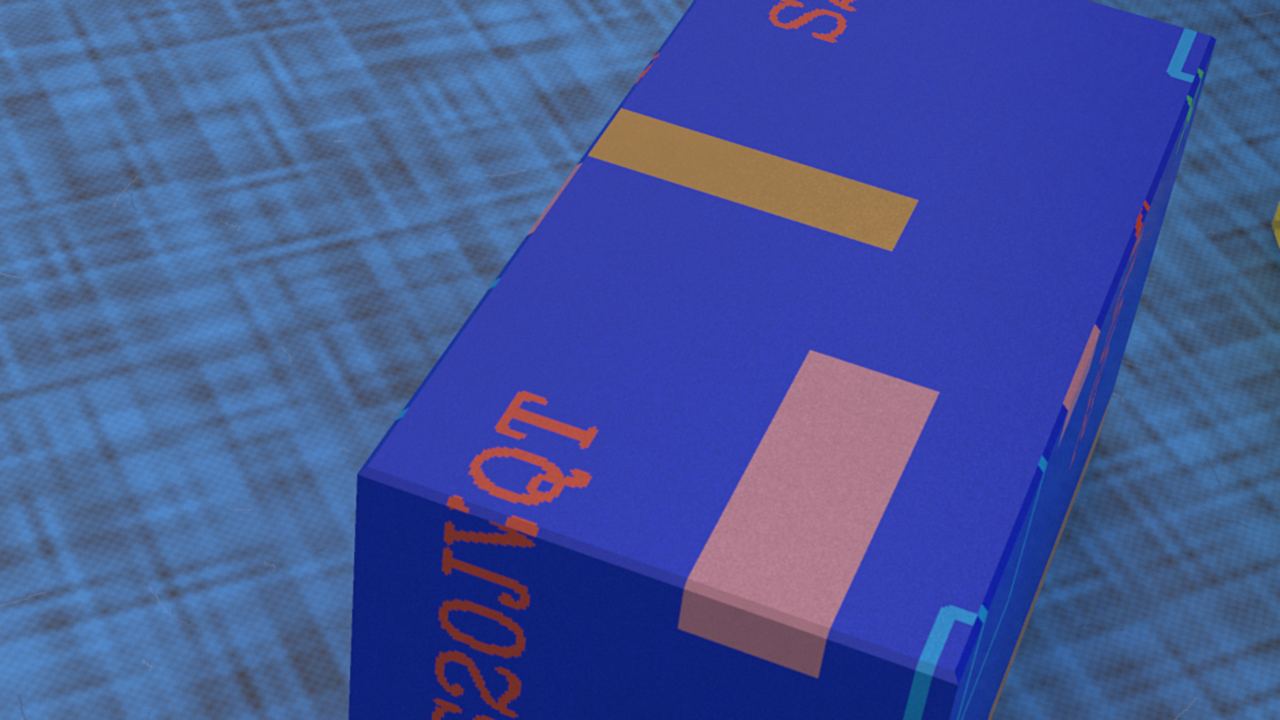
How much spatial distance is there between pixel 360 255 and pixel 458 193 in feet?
0.08

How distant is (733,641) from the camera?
26.5 centimetres

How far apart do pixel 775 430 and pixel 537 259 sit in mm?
38

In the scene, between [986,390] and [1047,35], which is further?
[1047,35]

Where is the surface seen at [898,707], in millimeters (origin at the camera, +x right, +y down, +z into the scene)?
(26, 35, 262)

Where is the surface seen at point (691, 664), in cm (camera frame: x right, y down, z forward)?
(0.5, 3.2, 26.9)

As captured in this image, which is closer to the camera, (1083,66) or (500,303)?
(500,303)

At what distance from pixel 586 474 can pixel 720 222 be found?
4.8cm

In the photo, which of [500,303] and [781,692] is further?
[500,303]

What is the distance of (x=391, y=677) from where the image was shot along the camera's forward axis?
28.9 cm

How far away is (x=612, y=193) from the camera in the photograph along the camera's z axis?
1.018 ft

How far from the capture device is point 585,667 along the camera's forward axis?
27.6 cm

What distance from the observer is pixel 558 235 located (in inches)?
11.93

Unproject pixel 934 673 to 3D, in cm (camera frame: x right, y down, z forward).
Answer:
(2.9, 3.1, 25.7)

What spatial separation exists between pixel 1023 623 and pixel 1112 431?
0.189ft

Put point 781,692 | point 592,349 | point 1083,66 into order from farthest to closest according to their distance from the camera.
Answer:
point 1083,66, point 592,349, point 781,692

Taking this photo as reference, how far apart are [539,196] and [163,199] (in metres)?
0.06

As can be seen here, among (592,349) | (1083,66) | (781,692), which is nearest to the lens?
(781,692)

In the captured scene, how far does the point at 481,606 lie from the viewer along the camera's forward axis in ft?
0.91

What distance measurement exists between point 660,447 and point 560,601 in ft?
0.07

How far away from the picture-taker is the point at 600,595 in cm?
26.8

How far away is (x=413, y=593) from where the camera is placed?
0.916ft

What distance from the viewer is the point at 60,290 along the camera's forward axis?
400 millimetres
